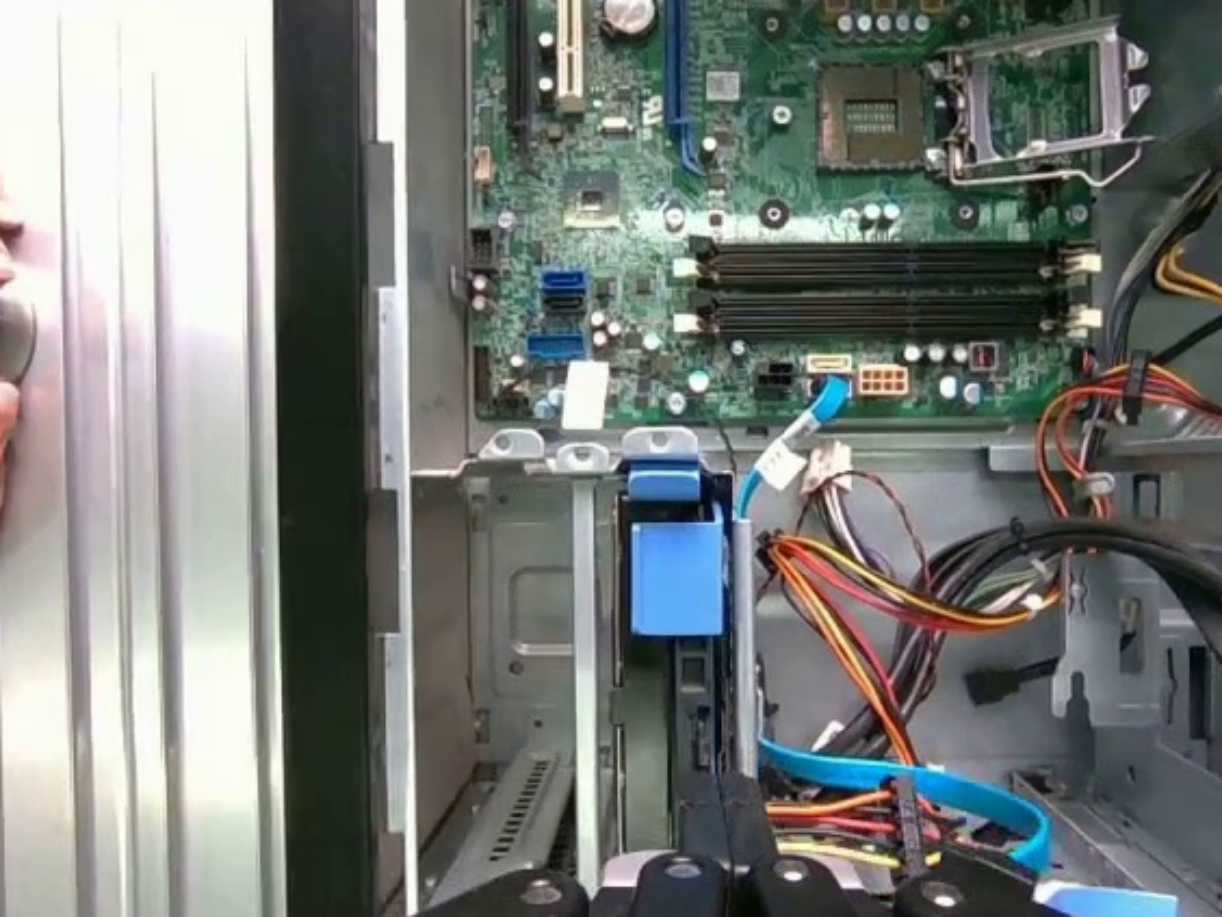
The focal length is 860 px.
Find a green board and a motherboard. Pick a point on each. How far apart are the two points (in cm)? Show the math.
Green board: at (588, 194), depth ≈ 33.6 cm
Motherboard: at (729, 209), depth ≈ 33.7 cm
Difference across the image ≈ 5.6 cm
Depth difference = 33.7 − 33.6 = 0.1 cm
Distance = √(difference across the image² + depth difference²) = √(5.6² + 0.1²) = 5.6 cm
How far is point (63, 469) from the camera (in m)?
0.36
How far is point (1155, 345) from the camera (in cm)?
34.3
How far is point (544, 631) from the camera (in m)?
0.35
